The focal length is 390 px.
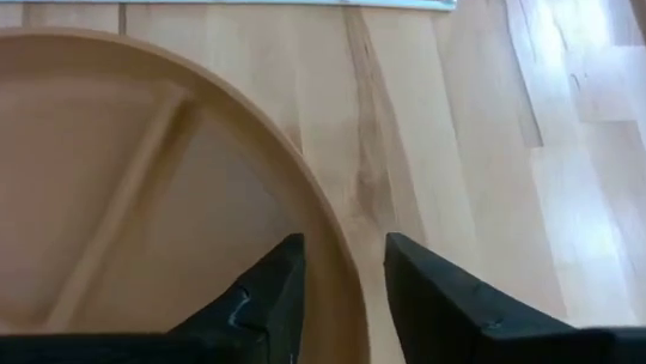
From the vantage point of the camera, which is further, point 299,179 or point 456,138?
point 456,138

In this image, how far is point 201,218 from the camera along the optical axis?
17.2 centimetres

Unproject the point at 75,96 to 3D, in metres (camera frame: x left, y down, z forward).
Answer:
(0.109, -0.038, 0.170)

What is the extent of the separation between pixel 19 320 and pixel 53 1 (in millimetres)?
149

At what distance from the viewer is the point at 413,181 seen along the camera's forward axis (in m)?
0.204

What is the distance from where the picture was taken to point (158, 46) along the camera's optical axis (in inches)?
7.66

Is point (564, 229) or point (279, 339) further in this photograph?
point (564, 229)

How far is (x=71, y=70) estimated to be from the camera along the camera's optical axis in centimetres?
17.0

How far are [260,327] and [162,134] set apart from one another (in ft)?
0.458

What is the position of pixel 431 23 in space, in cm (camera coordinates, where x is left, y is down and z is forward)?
(-6.5, -9.5, 23.4)

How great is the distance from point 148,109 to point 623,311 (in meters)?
0.265

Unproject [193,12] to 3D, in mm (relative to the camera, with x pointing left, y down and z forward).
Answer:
(68, -89, 204)

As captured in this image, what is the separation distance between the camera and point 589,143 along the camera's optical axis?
0.768ft

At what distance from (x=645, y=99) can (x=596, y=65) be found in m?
0.040

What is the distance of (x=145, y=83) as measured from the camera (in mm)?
180

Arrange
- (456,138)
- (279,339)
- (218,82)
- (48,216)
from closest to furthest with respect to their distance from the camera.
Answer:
(279,339)
(48,216)
(218,82)
(456,138)

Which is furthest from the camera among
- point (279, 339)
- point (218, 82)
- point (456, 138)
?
point (456, 138)

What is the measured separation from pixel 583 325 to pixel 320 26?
0.213 metres

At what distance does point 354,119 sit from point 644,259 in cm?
18.4

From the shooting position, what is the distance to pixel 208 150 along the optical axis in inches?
7.11

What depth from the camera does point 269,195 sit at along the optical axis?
18.1 centimetres

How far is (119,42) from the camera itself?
17.4 cm
